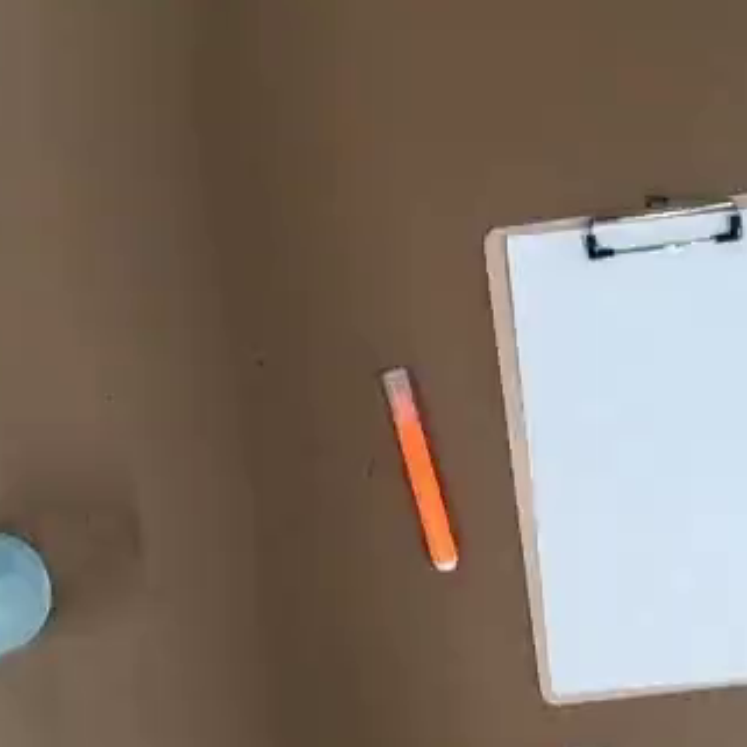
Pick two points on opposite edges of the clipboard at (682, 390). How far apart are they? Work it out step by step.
Real size ≈ 31.2 cm
Edges: (662, 200), (715, 684)
Size in the image = √((715 - 662)² + (684 - 200)²) = 487 px
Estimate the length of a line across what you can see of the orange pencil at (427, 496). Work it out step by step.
Real size ≈ 13.4 cm
Edges: (393, 371), (448, 571)
Size in the image = √((448 - 393)² + (571 - 371)²) = 207 px
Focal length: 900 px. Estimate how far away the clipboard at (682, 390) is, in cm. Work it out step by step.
Depth = focal length · real size / size in the image = 900 · 31.2 / 487 = 57.7 cm
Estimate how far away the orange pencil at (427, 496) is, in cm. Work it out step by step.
Depth = focal length · real size / size in the image = 900 · 13.4 / 207 = 58.3 cm
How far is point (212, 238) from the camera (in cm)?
59.3
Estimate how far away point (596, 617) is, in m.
0.583
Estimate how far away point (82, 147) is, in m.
0.597
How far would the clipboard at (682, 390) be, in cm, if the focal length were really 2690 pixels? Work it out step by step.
Depth = focal length · real size / size in the image = 2690 · 31.2 / 487 = 172.3 cm
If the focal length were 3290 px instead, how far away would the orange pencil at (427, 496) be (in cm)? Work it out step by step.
Depth = focal length · real size / size in the image = 3290 · 13.4 / 207 = 213.0 cm
